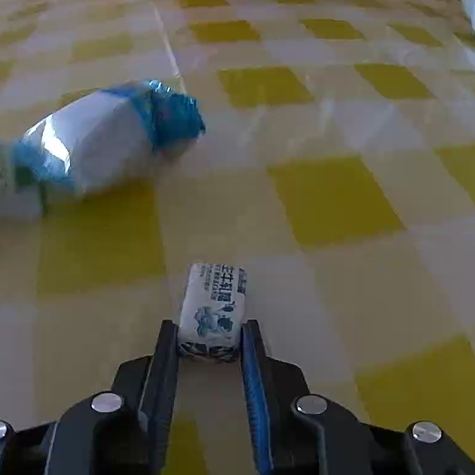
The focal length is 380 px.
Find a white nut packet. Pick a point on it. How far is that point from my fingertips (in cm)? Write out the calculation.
Where the fingertips would meet: at (213, 342), depth ≈ 12.9 cm
White nut packet: at (212, 312), depth ≈ 12.0 cm
Forward = object depth - fingertip depth = 12.0 - 12.9 = -0.9 cm
Right of the fingertips ≈ 0.0 cm
Down from the fingertips ≈ -1.3 cm
Distance = √(forward² + right² + down²) = √((-0.9)² + 0.0² + (-1.3)²) = 1.6 cm
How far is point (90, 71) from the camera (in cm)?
26.0
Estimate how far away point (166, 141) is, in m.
0.16
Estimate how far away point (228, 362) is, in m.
0.12
